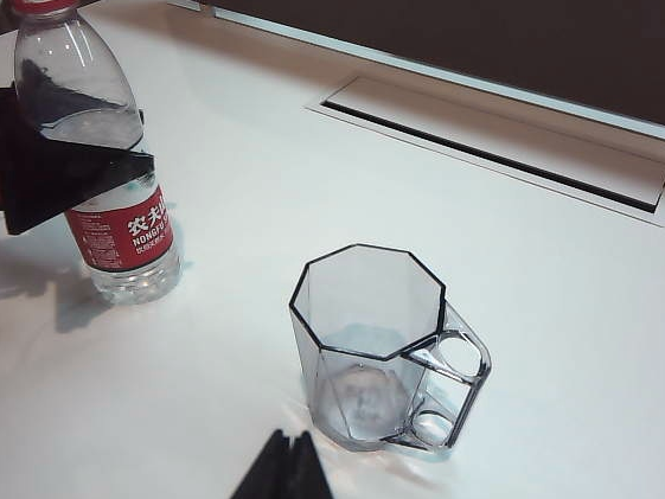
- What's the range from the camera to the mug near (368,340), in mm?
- 336 mm
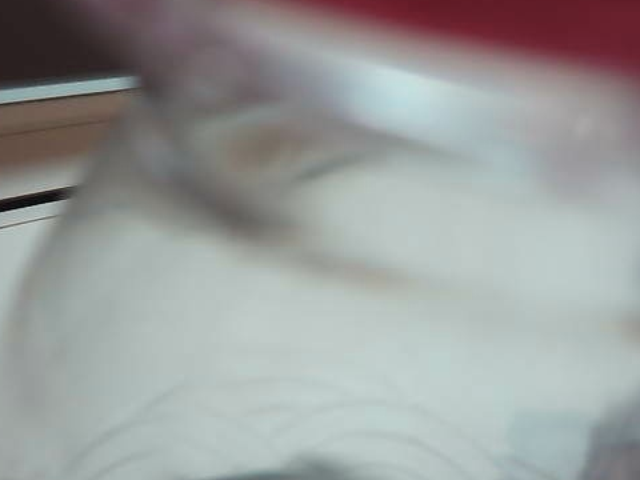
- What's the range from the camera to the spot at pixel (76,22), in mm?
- 438 mm
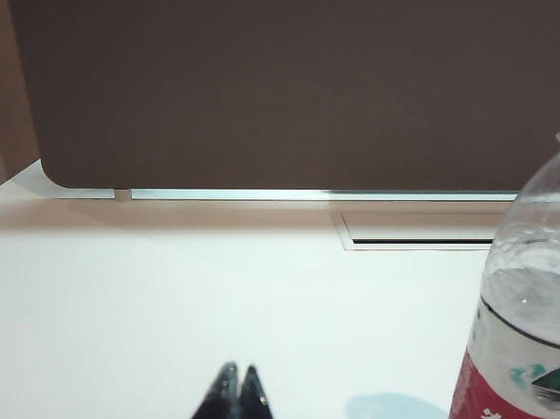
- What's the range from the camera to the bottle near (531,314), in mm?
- 184 mm
